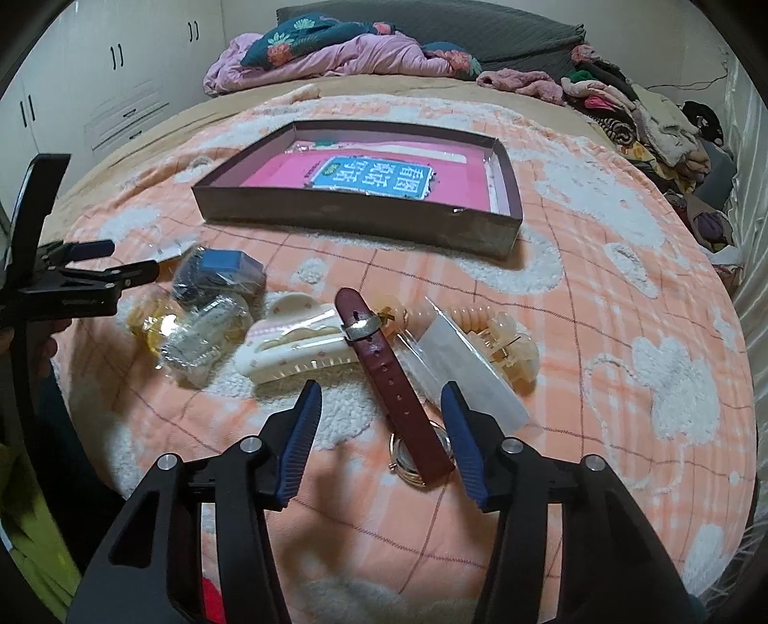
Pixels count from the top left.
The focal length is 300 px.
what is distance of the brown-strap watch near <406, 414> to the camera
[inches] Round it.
The camera is 5 in from the brown-strap watch near <406, 414>.
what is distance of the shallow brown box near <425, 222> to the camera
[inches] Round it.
The camera is 8 in from the shallow brown box near <425, 222>.
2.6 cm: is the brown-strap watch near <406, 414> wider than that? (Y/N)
N
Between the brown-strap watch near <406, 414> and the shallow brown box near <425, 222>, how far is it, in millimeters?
Somewhere around 143 mm.
